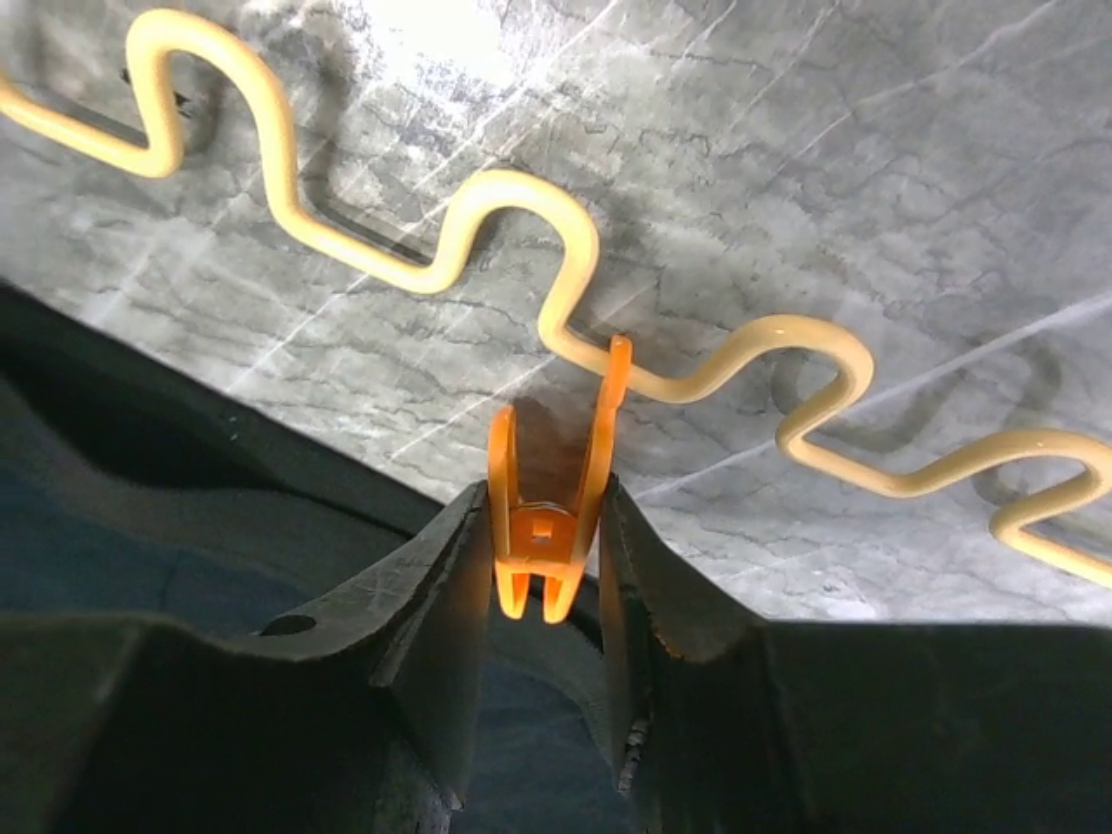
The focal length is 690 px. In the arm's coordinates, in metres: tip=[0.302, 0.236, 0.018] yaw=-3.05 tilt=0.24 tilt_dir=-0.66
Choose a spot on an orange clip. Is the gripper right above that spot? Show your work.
Orange clip: pixel (542, 539)
Going straight down, the gripper lands at: (544, 497)
Gap right in the image ≈ 0.000 m
Gap up in the image ≈ -0.007 m
Image right, in the arm's axes = (cos(yaw), sin(yaw)) = (cos(-3.05), sin(-3.05)) = (-0.996, -0.091)
Image up, in the arm's axes = (-sin(yaw), cos(yaw)) = (0.091, -0.996)
Move = gap right * image right + gap up * image up = 0.000 * (-0.996, -0.091) + (-0.007) * (0.091, -0.996) = (-0.001, 0.007) m
Goal = tip + move = (0.302, 0.236) + (-0.001, 0.007) = (0.301, 0.243) m
Distance to move = sqrt((-0.001)^2 + 0.007^2) = 0.007 m
Lined up (within 0.02 m)? 0.007 < 0.02, so yes
